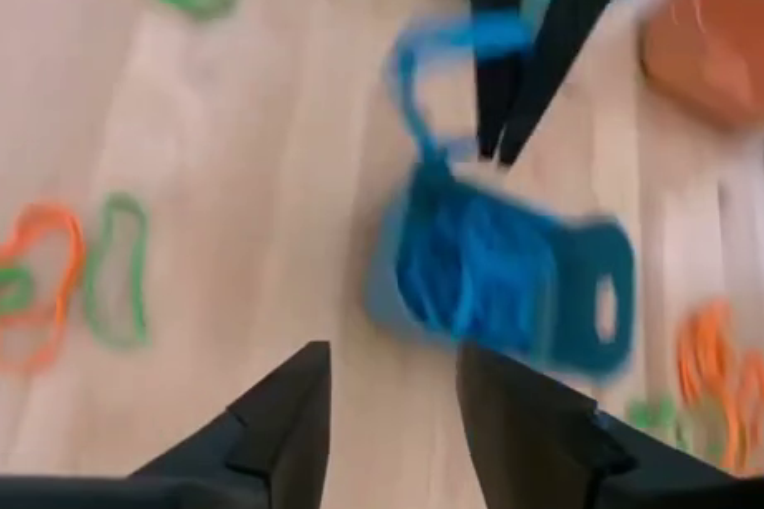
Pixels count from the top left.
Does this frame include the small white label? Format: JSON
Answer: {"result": false}
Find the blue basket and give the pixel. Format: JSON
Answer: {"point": [494, 284]}
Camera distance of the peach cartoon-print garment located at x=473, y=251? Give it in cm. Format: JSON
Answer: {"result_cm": null}
